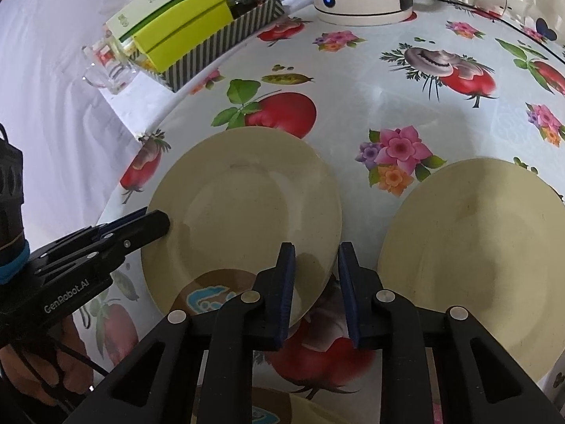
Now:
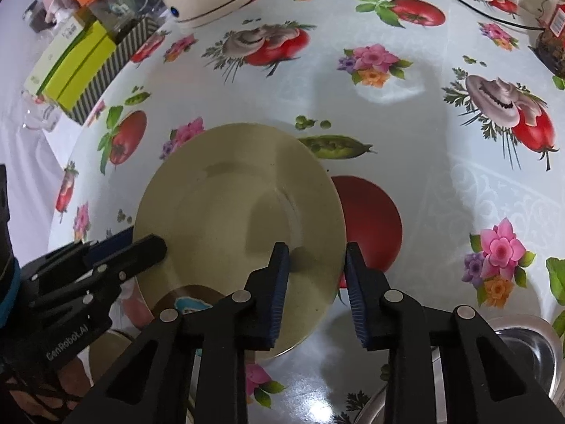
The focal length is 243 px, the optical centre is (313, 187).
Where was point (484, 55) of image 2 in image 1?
out of view
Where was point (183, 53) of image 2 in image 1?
[347, 47]
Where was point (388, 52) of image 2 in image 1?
[552, 115]
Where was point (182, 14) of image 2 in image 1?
[337, 6]
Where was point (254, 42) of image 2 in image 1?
[443, 66]
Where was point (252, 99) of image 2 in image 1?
[468, 126]
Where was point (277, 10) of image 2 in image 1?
[443, 38]
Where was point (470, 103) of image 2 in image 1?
out of view
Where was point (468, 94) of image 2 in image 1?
out of view
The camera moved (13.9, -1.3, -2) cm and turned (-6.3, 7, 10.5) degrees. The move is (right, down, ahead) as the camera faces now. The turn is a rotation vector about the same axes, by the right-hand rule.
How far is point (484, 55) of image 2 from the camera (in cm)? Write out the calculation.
Match in image 1: out of view, so can't triangulate
Depth ~ 16.7 cm
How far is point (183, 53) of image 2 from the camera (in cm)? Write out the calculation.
Match in image 1: (347, 47)
Lens distortion: too large to triangulate
Depth ~ 23.4 cm
